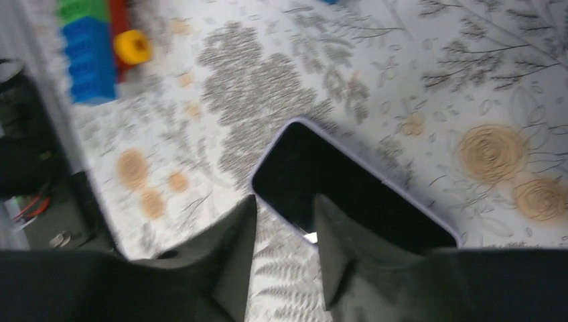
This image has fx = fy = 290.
How far from the camera would you say the point at (321, 86) is? Give it in centimetres. 22.0
Quick check: how far is the point at (361, 196) from the point at (463, 169)? Give it in centimetres. 7.0
Camera-to-point at (463, 169) range? Give it in centimetres. 19.4
For this image, determine the depth of the point at (444, 51). Give it in centimetres. 19.3
How far is the point at (311, 96) from me, looking through this camera? Give it in centimetres. 22.3
